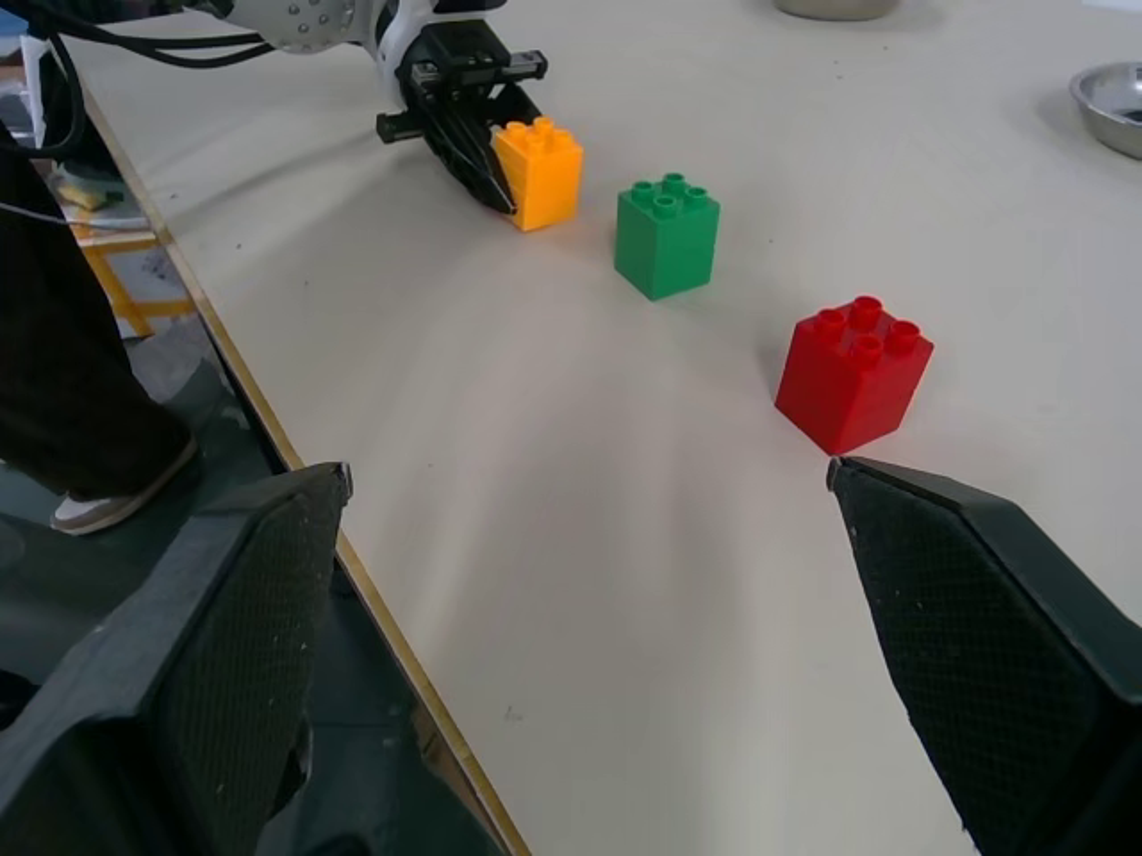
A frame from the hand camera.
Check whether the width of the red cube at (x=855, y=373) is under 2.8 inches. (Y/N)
Y

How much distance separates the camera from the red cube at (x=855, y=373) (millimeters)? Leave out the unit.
218

